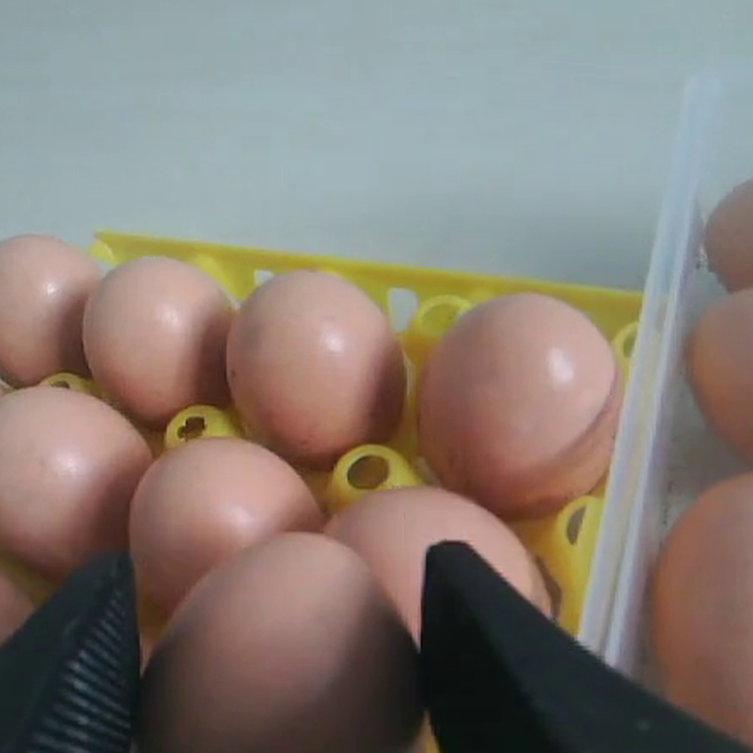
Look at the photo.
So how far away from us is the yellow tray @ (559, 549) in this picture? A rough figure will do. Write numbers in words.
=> Sixteen centimetres.
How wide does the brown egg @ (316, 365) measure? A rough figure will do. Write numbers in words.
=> Four centimetres.
